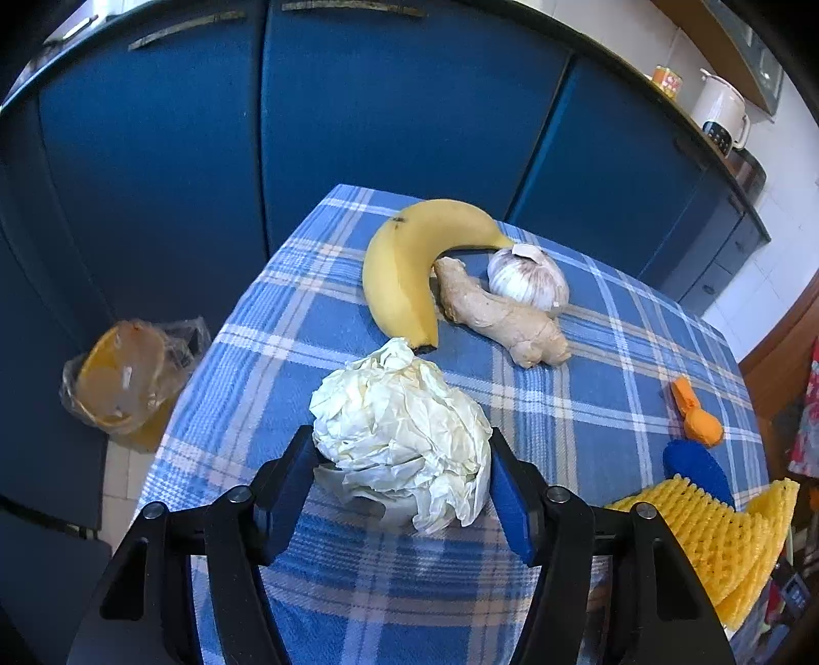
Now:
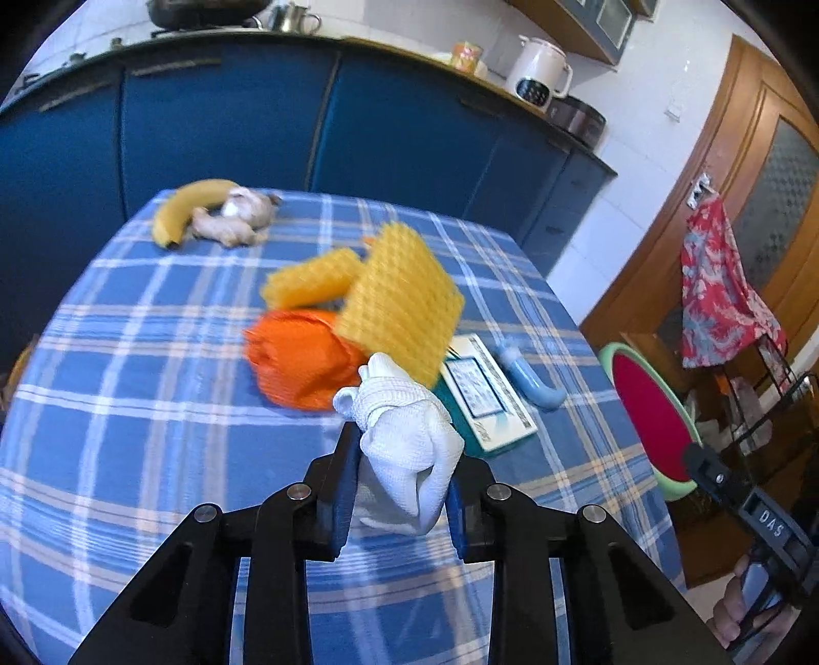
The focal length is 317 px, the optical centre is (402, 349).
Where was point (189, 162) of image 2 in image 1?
[366, 146]
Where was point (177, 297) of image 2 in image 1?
hidden
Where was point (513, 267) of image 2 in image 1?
[740, 395]
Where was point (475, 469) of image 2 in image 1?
on the gripper
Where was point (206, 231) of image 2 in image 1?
[478, 319]
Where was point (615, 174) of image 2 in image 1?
[768, 239]
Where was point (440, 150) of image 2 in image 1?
[648, 195]
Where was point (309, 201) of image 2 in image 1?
[578, 268]
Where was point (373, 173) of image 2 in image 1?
[583, 207]
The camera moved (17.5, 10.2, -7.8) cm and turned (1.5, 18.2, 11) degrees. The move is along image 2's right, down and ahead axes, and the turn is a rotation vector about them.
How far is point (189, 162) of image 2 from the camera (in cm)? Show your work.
In image 1: (366, 146)
Lens distortion: too large to triangulate
Depth ≈ 38.5 cm
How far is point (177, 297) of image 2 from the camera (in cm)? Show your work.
In image 1: hidden, so can't triangulate
Depth ≈ 20.1 cm
